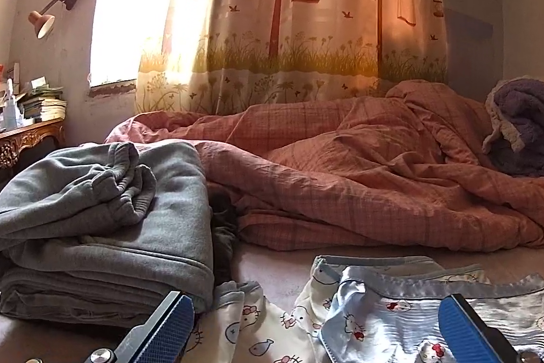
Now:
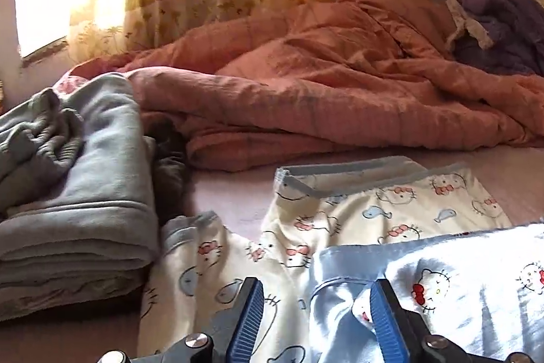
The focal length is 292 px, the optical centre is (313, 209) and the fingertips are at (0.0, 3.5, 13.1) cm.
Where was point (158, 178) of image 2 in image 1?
[215, 245]
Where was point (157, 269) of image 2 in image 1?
[207, 317]
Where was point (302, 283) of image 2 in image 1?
[321, 350]
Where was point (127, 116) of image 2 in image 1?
[196, 187]
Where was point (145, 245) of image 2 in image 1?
[203, 298]
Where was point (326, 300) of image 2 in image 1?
out of view
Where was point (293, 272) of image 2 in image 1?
[316, 340]
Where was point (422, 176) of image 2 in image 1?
[439, 275]
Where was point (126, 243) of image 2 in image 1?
[189, 292]
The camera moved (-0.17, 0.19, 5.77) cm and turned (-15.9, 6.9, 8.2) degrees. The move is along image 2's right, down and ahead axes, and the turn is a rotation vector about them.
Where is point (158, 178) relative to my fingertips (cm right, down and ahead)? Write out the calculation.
Match in image 1: (215, 245)
Lens distortion: too large to triangulate
Estimated depth ≈ 30.3 cm
Right of the camera ≈ -18.0 cm
Down from the camera ≈ -3.6 cm
Offset = (right, down, depth) − fingertips = (-18.0, -3.6, 30.3) − (0.0, 3.5, 13.1) = (-18.0, -7.1, 17.2) cm
Between the fingers? no
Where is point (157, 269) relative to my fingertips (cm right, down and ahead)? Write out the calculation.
Match in image 1: (207, 317)
Lens distortion: too large to triangulate
Estimated depth ≈ 18.0 cm
Right of the camera ≈ -10.9 cm
Down from the camera ≈ 4.1 cm
Offset = (right, down, depth) − fingertips = (-10.9, 4.1, 18.0) − (0.0, 3.5, 13.1) = (-10.9, 0.6, 4.9) cm
Between the fingers? no
